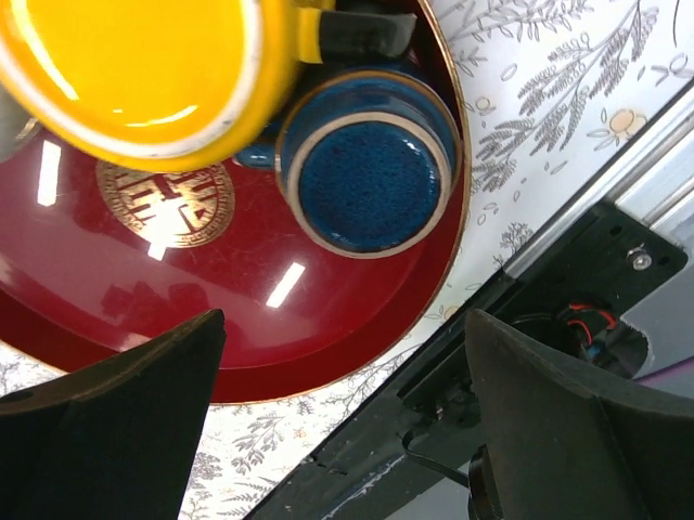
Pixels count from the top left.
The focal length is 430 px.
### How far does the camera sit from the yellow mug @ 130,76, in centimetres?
11 centimetres

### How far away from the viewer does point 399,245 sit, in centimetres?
14 centimetres

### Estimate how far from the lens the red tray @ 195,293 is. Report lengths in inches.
10 inches

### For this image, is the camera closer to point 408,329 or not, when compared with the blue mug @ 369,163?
no

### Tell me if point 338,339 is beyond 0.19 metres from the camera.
yes

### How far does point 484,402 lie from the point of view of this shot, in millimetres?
127 millimetres

